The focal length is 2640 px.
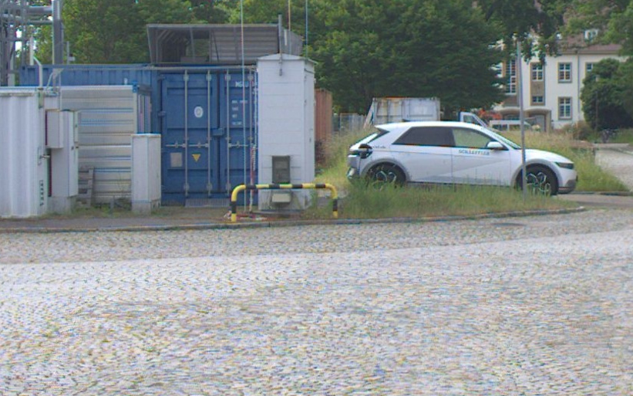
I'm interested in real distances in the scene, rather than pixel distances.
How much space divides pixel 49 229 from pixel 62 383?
82.1 ft

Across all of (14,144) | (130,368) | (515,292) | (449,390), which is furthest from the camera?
(14,144)

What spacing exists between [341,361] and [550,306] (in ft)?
19.5

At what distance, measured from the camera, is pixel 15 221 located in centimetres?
4180

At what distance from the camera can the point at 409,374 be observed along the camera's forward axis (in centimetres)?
1692

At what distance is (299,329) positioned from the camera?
2073 centimetres

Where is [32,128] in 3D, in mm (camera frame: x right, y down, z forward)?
(-4573, -1110, 42497)

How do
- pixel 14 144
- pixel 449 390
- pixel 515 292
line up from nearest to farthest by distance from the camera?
pixel 449 390, pixel 515 292, pixel 14 144

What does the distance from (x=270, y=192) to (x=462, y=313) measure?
2571 centimetres

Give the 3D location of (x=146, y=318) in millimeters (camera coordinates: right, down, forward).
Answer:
(-1378, 970, 21450)

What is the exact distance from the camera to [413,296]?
81.6ft

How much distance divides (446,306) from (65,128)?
20073 millimetres

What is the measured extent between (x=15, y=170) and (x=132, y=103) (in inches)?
162

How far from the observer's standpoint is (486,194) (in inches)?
1883

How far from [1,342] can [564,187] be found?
30.8 meters

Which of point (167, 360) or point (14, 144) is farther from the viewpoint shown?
point (14, 144)

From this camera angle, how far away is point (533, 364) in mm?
17733

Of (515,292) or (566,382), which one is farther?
(515,292)

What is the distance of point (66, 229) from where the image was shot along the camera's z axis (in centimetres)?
4099

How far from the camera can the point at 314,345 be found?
19350 mm

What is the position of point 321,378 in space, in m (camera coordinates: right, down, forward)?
(0.03, 1.12, 16.59)

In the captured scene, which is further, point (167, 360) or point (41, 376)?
point (167, 360)

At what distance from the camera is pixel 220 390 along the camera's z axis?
52.3 feet
